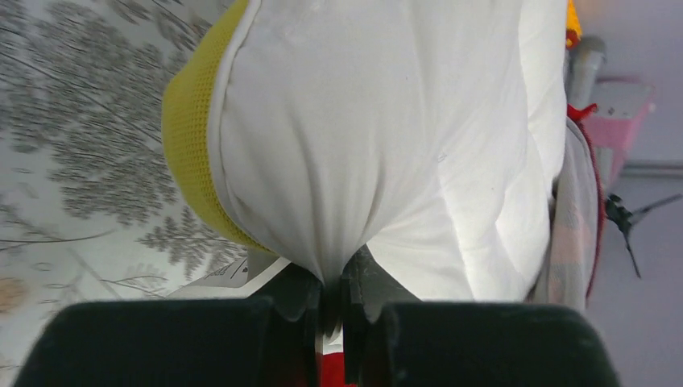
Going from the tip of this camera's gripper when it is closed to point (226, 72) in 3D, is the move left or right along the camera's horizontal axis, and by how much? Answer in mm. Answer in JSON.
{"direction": "left", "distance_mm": 32}

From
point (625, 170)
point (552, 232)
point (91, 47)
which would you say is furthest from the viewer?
point (625, 170)

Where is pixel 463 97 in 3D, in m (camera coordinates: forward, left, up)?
(0.190, -0.066, 0.055)

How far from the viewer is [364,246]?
123 millimetres

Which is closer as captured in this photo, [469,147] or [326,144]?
[326,144]

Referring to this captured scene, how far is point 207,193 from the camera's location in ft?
0.346

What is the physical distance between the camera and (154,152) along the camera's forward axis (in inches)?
7.90

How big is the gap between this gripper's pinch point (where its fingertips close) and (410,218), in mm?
44

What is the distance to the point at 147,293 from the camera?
0.205 meters

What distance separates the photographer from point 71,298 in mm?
182

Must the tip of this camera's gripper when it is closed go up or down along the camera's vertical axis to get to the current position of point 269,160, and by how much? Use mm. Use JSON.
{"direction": "up", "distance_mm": 29}

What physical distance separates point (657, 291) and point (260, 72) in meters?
0.895

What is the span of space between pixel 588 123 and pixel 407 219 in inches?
22.83

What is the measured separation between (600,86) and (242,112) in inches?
28.52

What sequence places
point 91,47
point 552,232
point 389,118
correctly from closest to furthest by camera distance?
point 389,118 → point 91,47 → point 552,232

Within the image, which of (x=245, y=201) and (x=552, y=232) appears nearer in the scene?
(x=245, y=201)

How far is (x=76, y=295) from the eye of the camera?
0.600 ft

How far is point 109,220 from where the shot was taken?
0.189m

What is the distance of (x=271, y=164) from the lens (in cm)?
10.3

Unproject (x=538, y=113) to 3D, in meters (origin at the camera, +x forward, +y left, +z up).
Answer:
(0.275, -0.156, 0.067)

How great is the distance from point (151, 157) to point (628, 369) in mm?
874

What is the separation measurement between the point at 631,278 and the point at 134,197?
0.901m

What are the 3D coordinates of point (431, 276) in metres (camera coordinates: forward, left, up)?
(0.191, -0.049, -0.043)

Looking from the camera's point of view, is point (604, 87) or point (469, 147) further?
point (604, 87)

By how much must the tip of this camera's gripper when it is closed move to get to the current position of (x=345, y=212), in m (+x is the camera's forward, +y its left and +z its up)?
(-0.036, -0.003, 0.014)

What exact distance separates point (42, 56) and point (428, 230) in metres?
0.212

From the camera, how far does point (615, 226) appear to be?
761 millimetres
